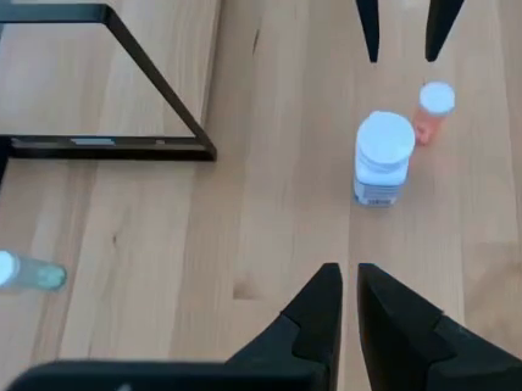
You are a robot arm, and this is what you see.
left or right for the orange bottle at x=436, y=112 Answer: right
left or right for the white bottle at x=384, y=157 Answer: right
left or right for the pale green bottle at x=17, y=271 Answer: left
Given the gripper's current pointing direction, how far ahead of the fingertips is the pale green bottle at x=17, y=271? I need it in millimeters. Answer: 156 mm
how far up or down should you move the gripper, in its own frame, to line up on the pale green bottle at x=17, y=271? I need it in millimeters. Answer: 82 mm down
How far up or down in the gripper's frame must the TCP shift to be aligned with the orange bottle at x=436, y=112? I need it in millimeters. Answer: 25 mm up
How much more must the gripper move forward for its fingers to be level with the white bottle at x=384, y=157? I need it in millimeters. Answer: 166 mm
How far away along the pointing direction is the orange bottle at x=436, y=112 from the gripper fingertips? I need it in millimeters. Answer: 207 mm
